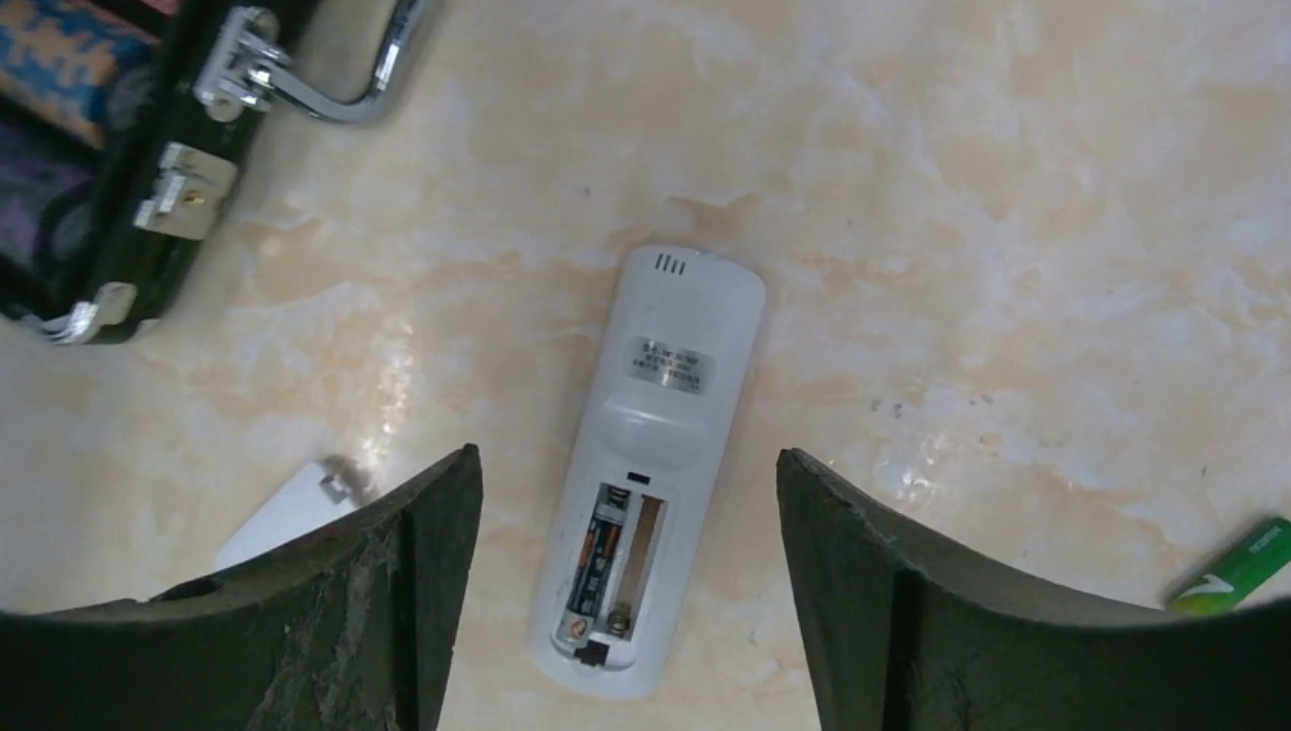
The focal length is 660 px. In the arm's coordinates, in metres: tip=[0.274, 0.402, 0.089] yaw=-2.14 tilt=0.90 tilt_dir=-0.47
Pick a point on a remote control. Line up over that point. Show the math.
Remote control: pixel (655, 472)
Where the gripper would land: (650, 443)
Error right in the picture ≈ 0.002 m
Error up in the picture ≈ -0.008 m
Picture right, in the arm's axes = (cos(yaw), sin(yaw)) = (cos(-2.14), sin(-2.14)) = (-0.539, -0.842)
Picture up, in the arm's axes = (-sin(yaw), cos(yaw)) = (0.842, -0.539)
Move = error right * picture right + error up * picture up = 0.002 * (-0.539, -0.842) + (-0.008) * (0.842, -0.539) = (-0.008, 0.003) m
New position = tip + move = (0.274, 0.402) + (-0.008, 0.003) = (0.266, 0.405) m
Distance to move = sqrt((-0.008)^2 + 0.003^2) = 0.009 m
Lined up to begin with (within 0.02 m)? 0.009 < 0.02, so yes
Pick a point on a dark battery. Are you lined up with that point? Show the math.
Dark battery: pixel (596, 565)
Where the gripper would land: (650, 443)
Error right in the picture ≈ -0.016 m
Error up in the picture ≈ -0.038 m
Picture right, in the arm's axes = (cos(yaw), sin(yaw)) = (cos(-2.14), sin(-2.14)) = (-0.539, -0.842)
Picture up, in the arm's axes = (-sin(yaw), cos(yaw)) = (0.842, -0.539)
Move = error right * picture right + error up * picture up = -0.016 * (-0.539, -0.842) + (-0.038) * (0.842, -0.539) = (-0.023, 0.034) m
New position = tip + move = (0.274, 0.402) + (-0.023, 0.034) = (0.251, 0.436) m
Distance to move = sqrt((-0.023)^2 + 0.034^2) = 0.041 m
Lined up (within 0.02 m)? 0.041 >= 0.02, so no
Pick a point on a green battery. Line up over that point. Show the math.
Green battery: pixel (1236, 567)
Where the gripper would land: (650, 443)
Error right in the picture ≈ 0.175 m
Error up in the picture ≈ -0.035 m
Picture right, in the arm's axes = (cos(yaw), sin(yaw)) = (cos(-2.14), sin(-2.14)) = (-0.539, -0.842)
Picture up, in the arm's axes = (-sin(yaw), cos(yaw)) = (0.842, -0.539)
Move = error right * picture right + error up * picture up = 0.175 * (-0.539, -0.842) + (-0.035) * (0.842, -0.539) = (-0.124, -0.128) m
New position = tip + move = (0.274, 0.402) + (-0.124, -0.128) = (0.150, 0.274) m
Distance to move = sqrt((-0.124)^2 + (-0.128)^2) = 0.178 m
Lined up to begin with (within 0.02 m)? 0.178 >= 0.02, so no
